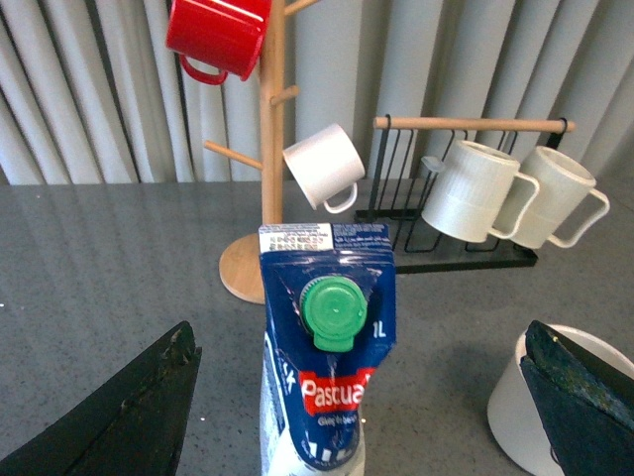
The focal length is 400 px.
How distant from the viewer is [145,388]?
0.07 metres

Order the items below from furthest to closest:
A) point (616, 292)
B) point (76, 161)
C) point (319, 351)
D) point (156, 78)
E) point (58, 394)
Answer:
point (76, 161)
point (156, 78)
point (616, 292)
point (58, 394)
point (319, 351)

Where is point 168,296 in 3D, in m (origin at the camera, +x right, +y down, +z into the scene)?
(-0.166, 0.058, 0.443)

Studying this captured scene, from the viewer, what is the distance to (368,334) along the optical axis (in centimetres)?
18.4

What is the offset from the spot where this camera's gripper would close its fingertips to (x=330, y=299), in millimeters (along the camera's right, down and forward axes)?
(-3, 4, 80)

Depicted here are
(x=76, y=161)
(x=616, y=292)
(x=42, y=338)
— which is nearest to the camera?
(x=42, y=338)

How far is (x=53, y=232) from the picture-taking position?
52.4 centimetres

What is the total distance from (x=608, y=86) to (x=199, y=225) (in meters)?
0.69

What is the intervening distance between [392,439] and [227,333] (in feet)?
0.61

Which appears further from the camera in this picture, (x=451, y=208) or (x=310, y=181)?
(x=451, y=208)

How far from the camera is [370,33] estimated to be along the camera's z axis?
0.56m

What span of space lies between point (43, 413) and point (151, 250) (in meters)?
0.23

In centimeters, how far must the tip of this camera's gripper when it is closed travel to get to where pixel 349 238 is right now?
10.7

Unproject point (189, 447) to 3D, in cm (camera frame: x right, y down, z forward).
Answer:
(-10.0, 16.1, 31.0)

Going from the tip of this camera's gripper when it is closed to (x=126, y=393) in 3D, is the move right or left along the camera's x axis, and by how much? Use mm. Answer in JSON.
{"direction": "left", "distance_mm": 44}

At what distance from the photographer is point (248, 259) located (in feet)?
1.59

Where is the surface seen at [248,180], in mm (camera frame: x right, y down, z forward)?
(-118, -108, 677)

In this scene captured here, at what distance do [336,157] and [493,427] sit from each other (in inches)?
11.18

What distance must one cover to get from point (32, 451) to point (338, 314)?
0.435 ft

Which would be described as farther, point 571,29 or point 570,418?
point 571,29

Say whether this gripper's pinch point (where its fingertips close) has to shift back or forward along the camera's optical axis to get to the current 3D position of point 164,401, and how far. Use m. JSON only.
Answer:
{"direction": "back", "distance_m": 0.019}

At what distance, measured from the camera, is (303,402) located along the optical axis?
0.572ft

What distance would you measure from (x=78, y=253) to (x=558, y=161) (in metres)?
0.59

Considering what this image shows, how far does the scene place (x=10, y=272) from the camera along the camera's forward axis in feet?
1.50

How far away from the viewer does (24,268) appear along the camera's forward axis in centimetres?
46.3

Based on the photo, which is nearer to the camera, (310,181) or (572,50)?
(310,181)

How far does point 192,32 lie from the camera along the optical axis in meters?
0.29
